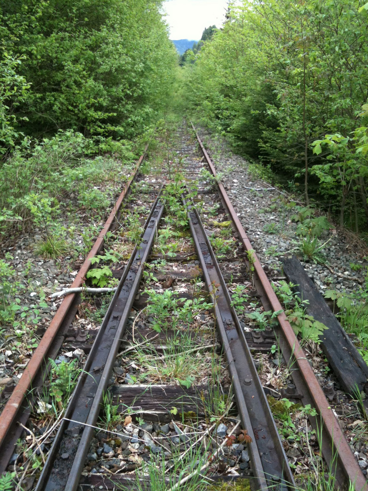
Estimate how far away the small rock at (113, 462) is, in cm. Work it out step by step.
Edges: (106, 461), (120, 461)
Real size ~ 9.2 cm
Size in pixels = 120 - 106 = 14 px
Focal length ~ 350 px
Depth = focal length * real size / size in pixels = 350 * 9.2 / 14 = 230.0 cm
